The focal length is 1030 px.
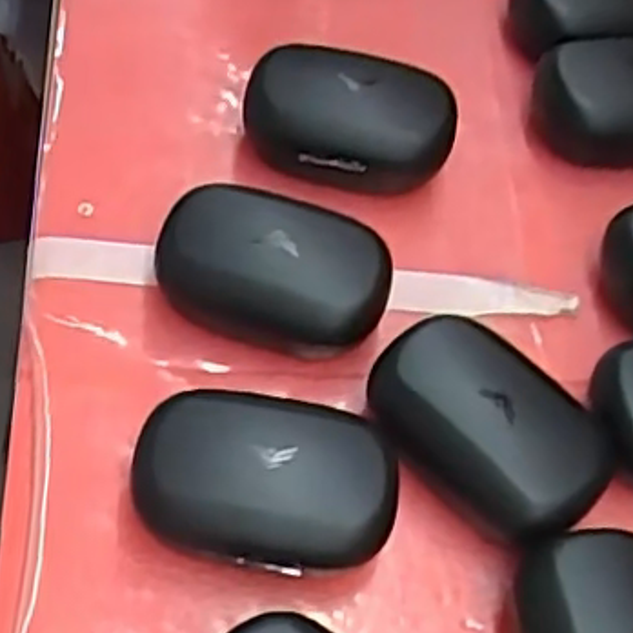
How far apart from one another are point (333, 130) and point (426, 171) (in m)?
0.04

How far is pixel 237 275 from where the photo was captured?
14.91 inches

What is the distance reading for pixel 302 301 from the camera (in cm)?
37.9

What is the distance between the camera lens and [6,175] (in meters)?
1.29

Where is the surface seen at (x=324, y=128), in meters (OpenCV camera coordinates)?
(0.003, -0.077, 0.431)

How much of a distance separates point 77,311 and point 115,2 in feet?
0.60

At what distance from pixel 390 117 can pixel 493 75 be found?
0.11 meters

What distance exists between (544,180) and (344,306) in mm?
137

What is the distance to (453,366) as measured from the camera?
0.36 metres

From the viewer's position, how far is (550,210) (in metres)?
0.46

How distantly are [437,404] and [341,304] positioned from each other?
0.06 meters

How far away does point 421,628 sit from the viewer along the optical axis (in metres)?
0.34

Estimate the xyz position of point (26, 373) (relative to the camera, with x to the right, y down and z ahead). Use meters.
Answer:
(-0.107, 0.021, 0.375)

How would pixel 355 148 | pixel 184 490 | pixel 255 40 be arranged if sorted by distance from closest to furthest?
pixel 184 490, pixel 355 148, pixel 255 40

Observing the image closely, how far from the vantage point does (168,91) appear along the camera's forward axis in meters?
0.47

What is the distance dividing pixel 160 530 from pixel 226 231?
116mm

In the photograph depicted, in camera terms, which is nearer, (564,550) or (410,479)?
(564,550)

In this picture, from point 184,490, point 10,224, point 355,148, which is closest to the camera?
point 184,490

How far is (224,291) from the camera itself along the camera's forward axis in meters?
0.38

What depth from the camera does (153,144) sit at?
0.46 meters

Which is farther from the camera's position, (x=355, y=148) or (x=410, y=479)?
(x=355, y=148)

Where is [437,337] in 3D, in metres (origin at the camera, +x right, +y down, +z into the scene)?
(0.042, 0.008, 0.370)

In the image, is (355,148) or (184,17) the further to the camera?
(184,17)
